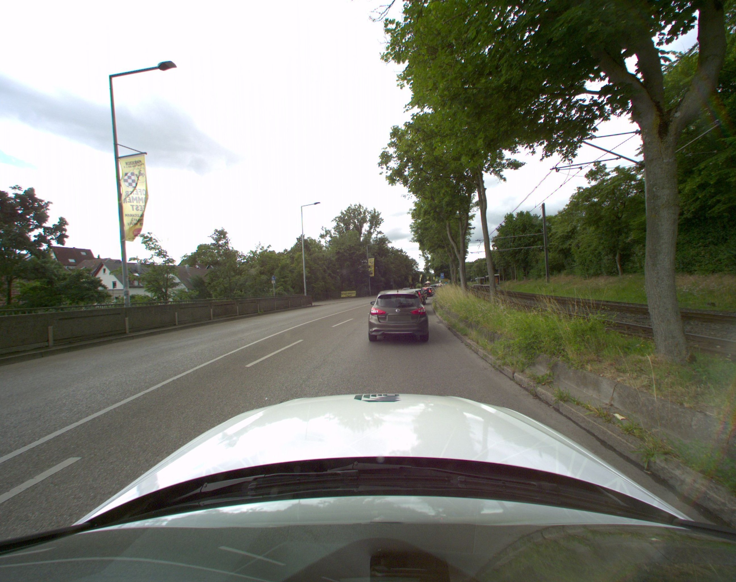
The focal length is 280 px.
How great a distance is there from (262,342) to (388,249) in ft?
218

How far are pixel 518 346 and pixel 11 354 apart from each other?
11306 millimetres

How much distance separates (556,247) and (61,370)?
4151cm

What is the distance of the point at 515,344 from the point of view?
504cm

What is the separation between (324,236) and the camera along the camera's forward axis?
73.6 meters

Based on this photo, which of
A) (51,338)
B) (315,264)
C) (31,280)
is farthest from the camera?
(315,264)

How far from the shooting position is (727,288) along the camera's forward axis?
531 inches

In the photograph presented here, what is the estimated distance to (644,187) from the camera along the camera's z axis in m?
3.71

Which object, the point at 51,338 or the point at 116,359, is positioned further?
the point at 51,338

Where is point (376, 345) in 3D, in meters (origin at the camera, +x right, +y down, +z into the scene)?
(0.09, 1.52, 7.53)

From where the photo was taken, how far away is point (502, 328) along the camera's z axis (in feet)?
21.0

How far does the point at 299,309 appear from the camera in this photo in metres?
22.8

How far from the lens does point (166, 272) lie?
68.1 ft

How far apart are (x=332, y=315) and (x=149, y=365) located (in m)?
10.7

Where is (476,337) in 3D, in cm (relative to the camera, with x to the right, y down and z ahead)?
(265, 121, 708)

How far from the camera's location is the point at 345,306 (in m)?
24.8

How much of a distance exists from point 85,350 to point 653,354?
491 inches

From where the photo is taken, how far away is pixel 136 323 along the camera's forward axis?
32.4 ft

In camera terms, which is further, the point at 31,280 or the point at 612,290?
the point at 612,290

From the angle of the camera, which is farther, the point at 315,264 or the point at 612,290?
the point at 315,264

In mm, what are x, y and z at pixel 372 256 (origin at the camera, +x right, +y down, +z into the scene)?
(-186, -7003, 58761)

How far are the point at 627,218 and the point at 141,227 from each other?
31443 millimetres

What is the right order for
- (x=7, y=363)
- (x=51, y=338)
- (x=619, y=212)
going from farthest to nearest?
1. (x=619, y=212)
2. (x=51, y=338)
3. (x=7, y=363)
